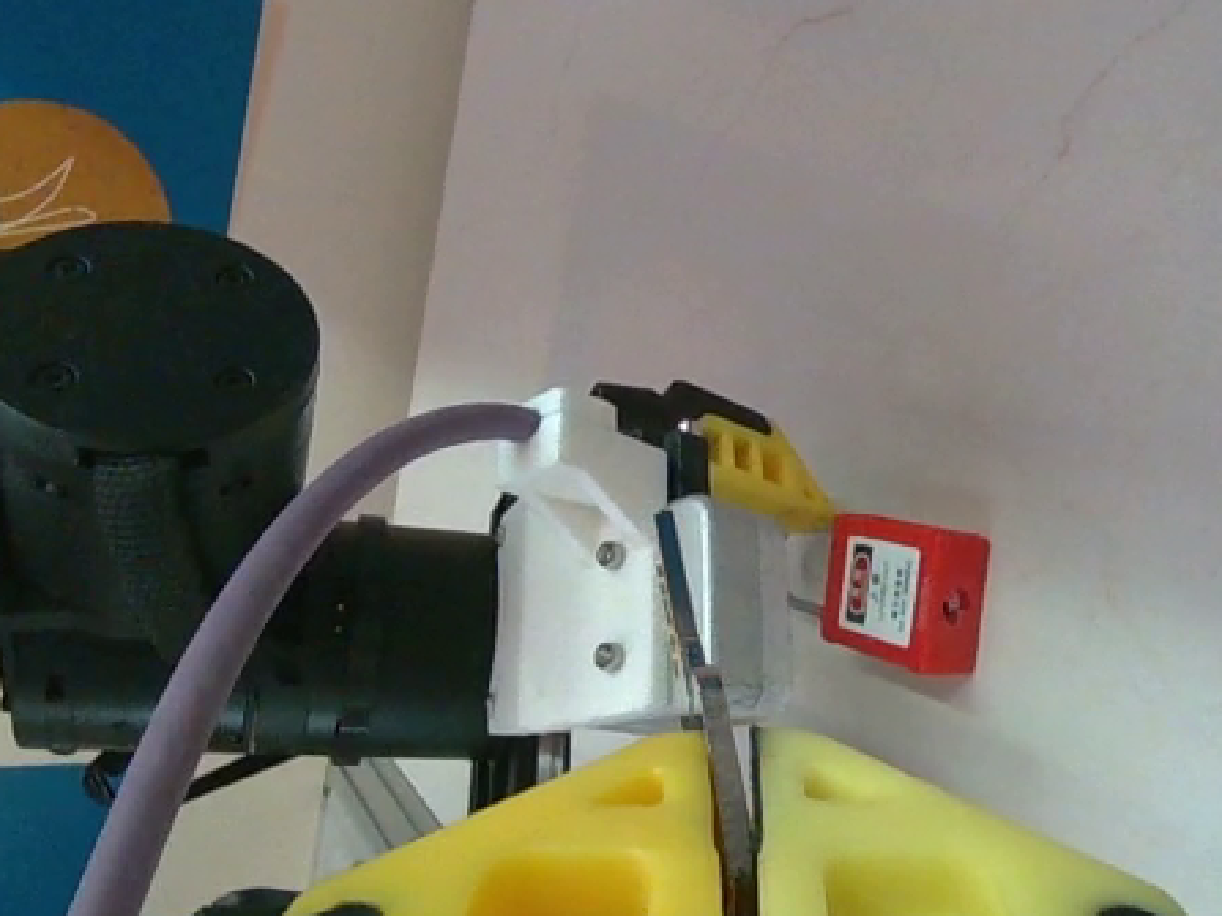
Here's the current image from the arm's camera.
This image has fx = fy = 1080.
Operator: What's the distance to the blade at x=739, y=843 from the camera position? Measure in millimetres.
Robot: Roughly 77 mm.
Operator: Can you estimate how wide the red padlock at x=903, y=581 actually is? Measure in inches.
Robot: Roughly 1.8 in.
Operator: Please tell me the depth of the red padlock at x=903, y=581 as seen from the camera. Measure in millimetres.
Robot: Roughly 295 mm.
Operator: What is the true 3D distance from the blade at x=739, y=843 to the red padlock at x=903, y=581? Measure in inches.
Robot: Roughly 8.8 in.
